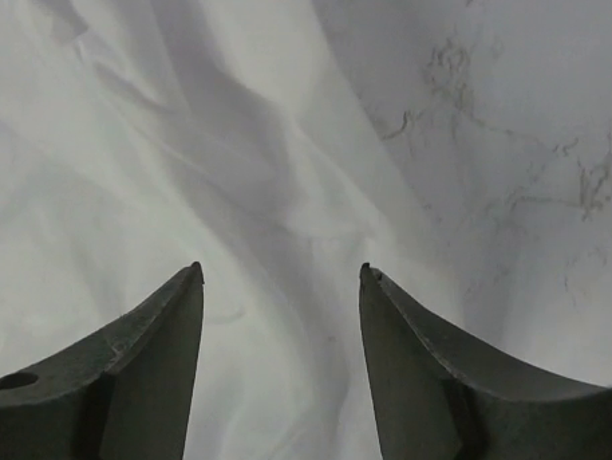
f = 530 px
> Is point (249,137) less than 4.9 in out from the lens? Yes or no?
no
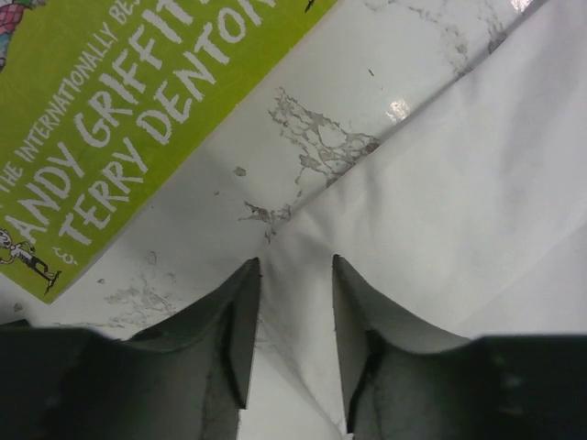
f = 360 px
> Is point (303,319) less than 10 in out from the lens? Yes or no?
yes
